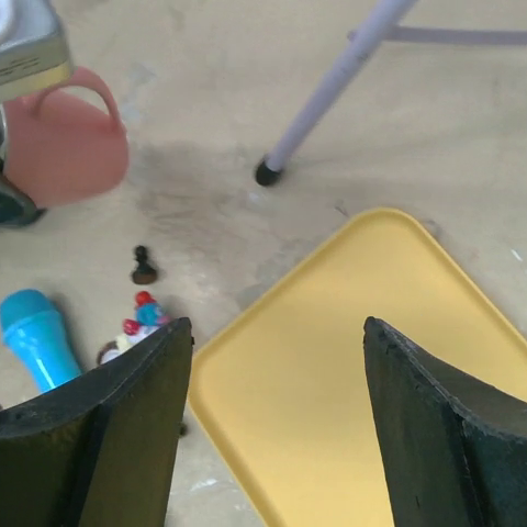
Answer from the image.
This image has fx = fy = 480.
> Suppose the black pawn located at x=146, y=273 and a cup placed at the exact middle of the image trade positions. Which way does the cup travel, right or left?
left
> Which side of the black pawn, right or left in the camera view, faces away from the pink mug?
right
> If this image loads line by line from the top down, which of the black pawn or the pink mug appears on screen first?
the pink mug
